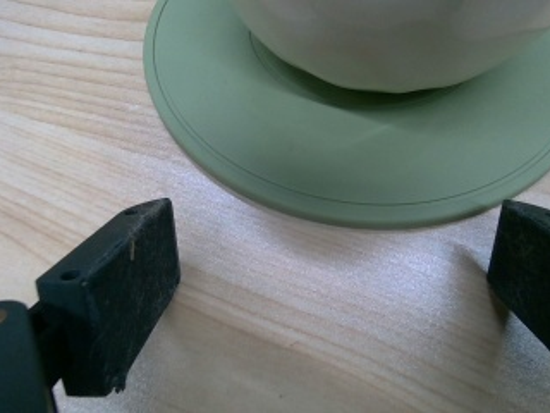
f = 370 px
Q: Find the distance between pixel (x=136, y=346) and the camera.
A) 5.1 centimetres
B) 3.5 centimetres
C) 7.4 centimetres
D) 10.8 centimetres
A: C)
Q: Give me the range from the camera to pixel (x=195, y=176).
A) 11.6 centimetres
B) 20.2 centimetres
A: A)
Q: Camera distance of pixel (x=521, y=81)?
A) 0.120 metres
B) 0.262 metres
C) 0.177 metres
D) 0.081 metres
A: A)
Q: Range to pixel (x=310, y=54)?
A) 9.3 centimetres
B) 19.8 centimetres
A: A)
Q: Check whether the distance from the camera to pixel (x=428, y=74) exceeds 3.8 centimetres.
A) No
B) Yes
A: B)
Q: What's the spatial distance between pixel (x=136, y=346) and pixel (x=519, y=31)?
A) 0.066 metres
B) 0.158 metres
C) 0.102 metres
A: C)
